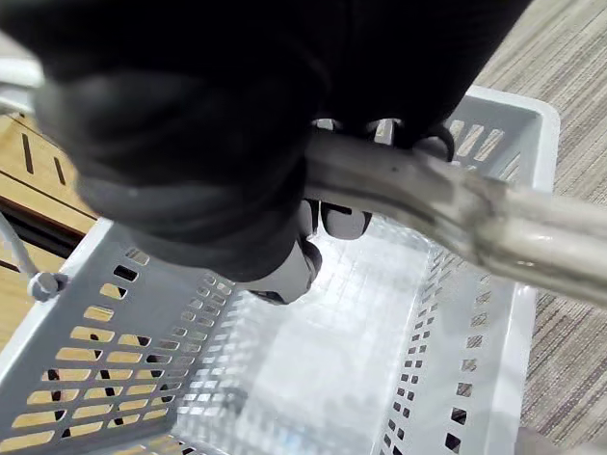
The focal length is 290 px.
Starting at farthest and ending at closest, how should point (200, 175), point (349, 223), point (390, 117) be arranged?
point (349, 223), point (390, 117), point (200, 175)

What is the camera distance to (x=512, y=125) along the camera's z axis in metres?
0.225

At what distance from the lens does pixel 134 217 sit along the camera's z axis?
54 mm

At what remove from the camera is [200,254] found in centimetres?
6.6

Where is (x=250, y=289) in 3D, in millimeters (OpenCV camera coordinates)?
(-18, 21, 97)

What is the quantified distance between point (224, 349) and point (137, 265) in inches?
7.07

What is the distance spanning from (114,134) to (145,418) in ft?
1.169

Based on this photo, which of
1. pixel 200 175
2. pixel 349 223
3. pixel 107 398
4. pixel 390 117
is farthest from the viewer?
pixel 107 398

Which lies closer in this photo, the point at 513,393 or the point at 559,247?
the point at 559,247

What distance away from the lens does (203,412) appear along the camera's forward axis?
0.329 metres

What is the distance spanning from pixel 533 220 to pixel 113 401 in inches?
12.69

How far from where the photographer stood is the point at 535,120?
213 mm

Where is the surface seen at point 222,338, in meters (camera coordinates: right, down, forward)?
(-0.102, 0.139, 0.356)

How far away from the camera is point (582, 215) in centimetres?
6.4

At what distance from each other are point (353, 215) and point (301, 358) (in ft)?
0.905

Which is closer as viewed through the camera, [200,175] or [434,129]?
[200,175]

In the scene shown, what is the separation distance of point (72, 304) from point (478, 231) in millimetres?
229

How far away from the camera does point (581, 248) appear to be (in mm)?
63

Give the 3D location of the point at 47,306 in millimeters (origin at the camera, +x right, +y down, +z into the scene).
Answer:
(-158, 49, 173)

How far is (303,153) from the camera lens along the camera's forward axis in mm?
66

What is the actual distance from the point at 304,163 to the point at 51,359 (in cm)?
22.4

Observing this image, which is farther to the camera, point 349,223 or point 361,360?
point 361,360

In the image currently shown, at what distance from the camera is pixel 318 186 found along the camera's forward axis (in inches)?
3.04
